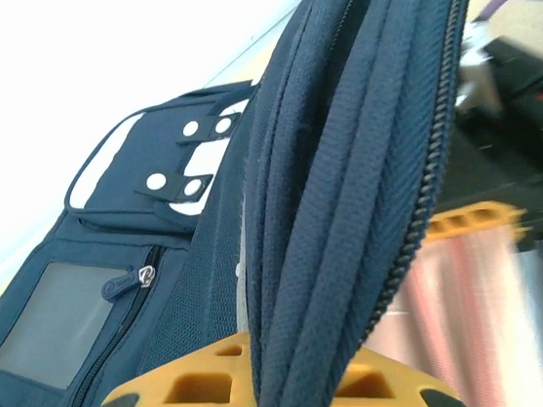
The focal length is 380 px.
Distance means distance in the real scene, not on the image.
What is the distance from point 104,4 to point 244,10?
235 mm

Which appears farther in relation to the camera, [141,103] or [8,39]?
[141,103]

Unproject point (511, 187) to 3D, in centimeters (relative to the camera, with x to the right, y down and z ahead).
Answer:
(9.4, -0.6, 14.8)

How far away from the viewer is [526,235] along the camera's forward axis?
0.565ft

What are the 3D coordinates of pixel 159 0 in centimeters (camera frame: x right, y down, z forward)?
(-14.6, -26.4, 49.8)

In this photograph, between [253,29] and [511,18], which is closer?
[511,18]

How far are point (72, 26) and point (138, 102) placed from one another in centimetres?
12.5

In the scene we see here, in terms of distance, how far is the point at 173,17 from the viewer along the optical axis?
0.522 meters

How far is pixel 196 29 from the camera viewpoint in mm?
559

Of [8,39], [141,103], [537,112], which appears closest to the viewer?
[537,112]

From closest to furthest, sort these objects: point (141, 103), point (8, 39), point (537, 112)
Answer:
1. point (537, 112)
2. point (8, 39)
3. point (141, 103)

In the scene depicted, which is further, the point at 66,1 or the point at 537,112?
the point at 66,1

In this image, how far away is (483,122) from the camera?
16.4cm

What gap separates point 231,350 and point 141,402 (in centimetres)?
2.2

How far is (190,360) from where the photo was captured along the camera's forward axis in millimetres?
75

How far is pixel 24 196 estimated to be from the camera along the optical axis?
470mm

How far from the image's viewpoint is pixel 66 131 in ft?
1.564

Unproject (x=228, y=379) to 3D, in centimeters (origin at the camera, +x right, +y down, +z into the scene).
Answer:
(-0.8, 3.2, 7.0)

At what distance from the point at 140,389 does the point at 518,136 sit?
16.7 centimetres

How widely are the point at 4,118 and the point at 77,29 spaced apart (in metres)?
0.129

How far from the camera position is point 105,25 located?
460 millimetres

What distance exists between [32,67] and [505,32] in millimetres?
535

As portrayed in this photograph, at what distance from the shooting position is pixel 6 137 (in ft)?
1.406
